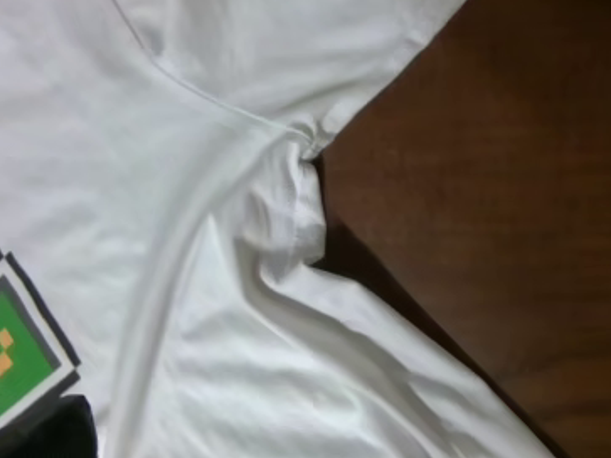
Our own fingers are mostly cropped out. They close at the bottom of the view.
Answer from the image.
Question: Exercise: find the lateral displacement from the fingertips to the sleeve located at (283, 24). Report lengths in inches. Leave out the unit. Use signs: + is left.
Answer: 1.4

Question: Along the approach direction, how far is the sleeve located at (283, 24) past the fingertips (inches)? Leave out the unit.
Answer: 7.5

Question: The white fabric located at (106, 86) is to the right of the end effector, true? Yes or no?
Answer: No.

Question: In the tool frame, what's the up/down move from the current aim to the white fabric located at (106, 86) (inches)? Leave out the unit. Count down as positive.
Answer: -1.2

